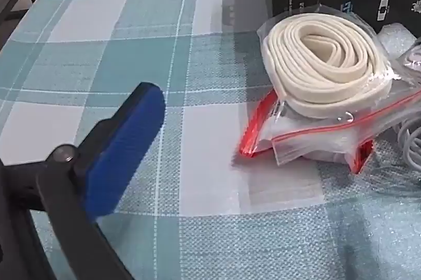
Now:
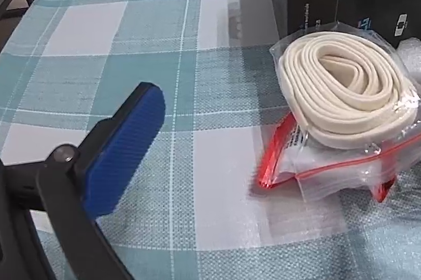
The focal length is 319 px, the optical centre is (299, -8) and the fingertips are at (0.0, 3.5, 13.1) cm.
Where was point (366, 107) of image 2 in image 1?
[342, 79]
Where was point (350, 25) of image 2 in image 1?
[331, 7]
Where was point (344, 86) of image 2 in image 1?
[323, 61]
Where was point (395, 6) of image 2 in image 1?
out of view
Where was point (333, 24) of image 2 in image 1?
[315, 6]
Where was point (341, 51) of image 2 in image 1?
[322, 30]
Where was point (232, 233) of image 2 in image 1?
[213, 201]
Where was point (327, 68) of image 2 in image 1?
[308, 46]
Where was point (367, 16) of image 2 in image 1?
[349, 0]
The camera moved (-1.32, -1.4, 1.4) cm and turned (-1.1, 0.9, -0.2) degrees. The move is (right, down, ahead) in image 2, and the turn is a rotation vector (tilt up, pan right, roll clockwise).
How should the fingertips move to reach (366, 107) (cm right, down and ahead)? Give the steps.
In image 1: (342, 79)
Lens distortion: too large to triangulate
Estimated depth ≈ 14.2 cm
Right of the camera ≈ 3.2 cm
Down from the camera ≈ 5.5 cm
Offset = (right, down, depth) - fingertips = (3.2, 5.5, 14.2) - (0.0, 3.5, 13.1) = (3.2, 2.0, 1.1) cm
Between the fingers? no
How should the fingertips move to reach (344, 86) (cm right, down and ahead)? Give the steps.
In image 1: (323, 61)
Lens distortion: too large to triangulate
Estimated depth ≈ 16.8 cm
Right of the camera ≈ 2.5 cm
Down from the camera ≈ 5.2 cm
Offset = (right, down, depth) - fingertips = (2.5, 5.2, 16.8) - (0.0, 3.5, 13.1) = (2.5, 1.7, 3.7) cm
Between the fingers? no
